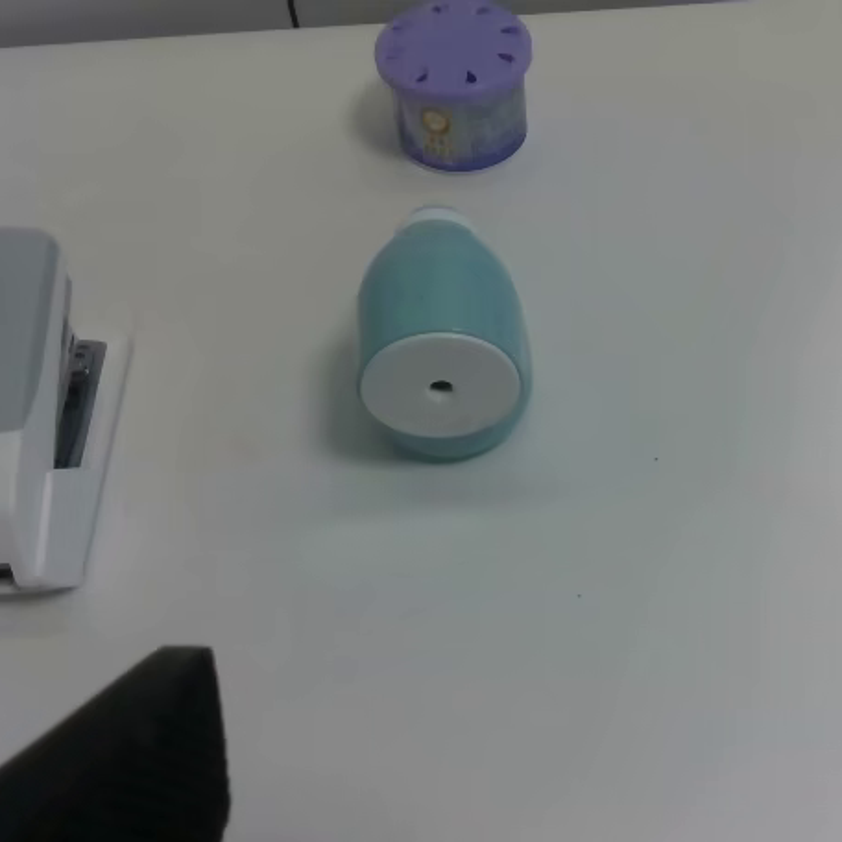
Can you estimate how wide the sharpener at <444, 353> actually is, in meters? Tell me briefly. A gripper closing on the sharpener at <444, 353> needs an opening of about 0.060 m.
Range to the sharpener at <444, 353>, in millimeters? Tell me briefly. Measured from the camera, the sharpener at <444, 353> is 392 mm away.
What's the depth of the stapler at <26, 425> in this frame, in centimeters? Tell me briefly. The camera is separated from the stapler at <26, 425> by 39.4 cm.
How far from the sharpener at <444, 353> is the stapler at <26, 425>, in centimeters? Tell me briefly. Measured point to point, the stapler at <26, 425> and the sharpener at <444, 353> are 14.8 cm apart.
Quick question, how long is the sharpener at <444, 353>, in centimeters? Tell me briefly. In real life, the sharpener at <444, 353> is about 10.0 cm long.
